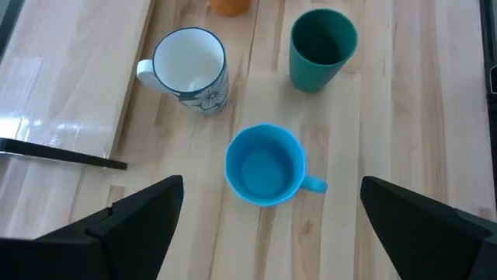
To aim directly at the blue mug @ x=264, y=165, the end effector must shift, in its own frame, down.
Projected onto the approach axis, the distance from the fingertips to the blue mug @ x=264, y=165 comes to 22.8 centimeters.
